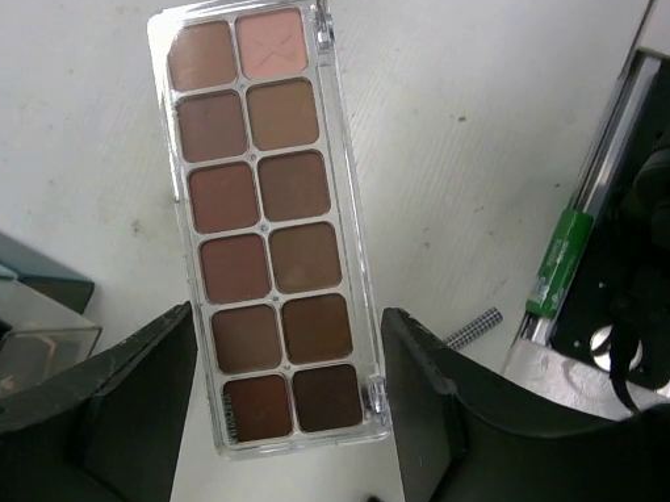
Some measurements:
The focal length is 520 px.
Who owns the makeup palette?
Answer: I can't tell who owns it from the photo.
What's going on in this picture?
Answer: A gripper's two black fingers are positioned on either side of a clear palette of brown and pinkish shades on a pale, marked surface, with a green-banded item and other objects nearby.
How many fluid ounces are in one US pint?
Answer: 16 fluid ounces
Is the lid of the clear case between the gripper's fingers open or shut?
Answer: The clear lid looks shut.
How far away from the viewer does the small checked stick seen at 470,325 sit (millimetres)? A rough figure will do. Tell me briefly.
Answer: In camera coordinates, the small checked stick seen at 470,325 has a depth of 334 millimeters.
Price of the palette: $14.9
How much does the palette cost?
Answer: The palette costs $14.9.
